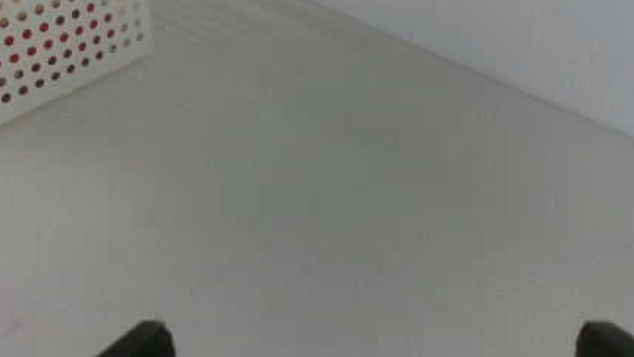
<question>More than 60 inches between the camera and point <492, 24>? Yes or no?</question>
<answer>no</answer>
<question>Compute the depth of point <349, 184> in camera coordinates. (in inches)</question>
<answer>Its depth is about 21.4 inches.</answer>
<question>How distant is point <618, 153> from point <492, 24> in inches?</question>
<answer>Roughly 6.8 inches.</answer>
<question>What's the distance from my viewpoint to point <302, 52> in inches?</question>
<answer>That's 27.4 inches.</answer>
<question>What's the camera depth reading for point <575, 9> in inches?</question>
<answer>Somewhere near 22.8 inches.</answer>
